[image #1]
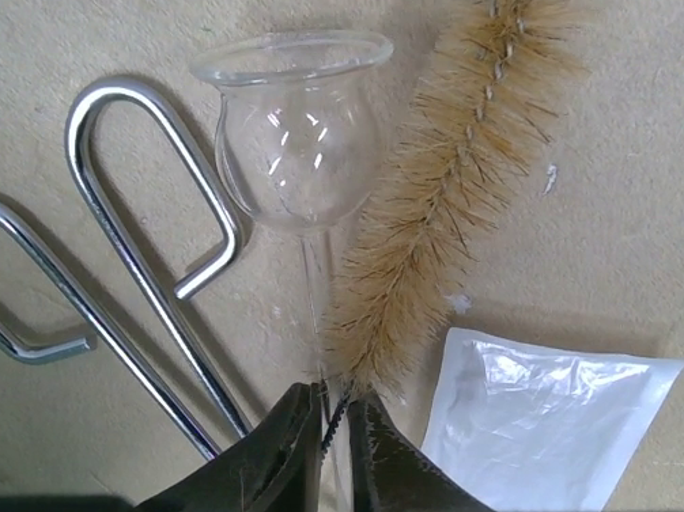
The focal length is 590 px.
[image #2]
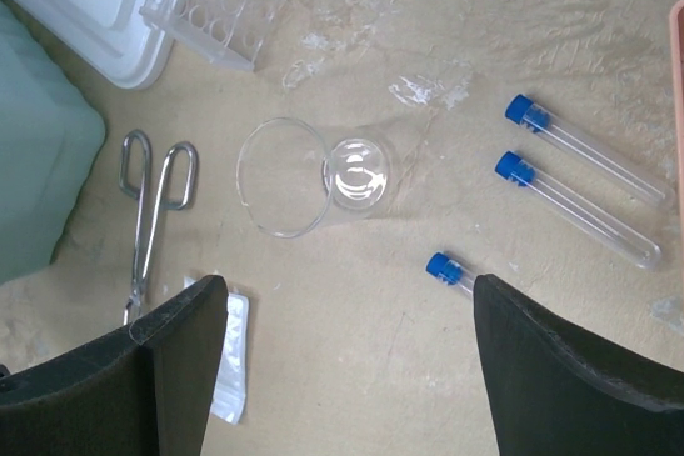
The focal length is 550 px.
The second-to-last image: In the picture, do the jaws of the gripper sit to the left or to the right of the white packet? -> left
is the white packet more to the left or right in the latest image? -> left
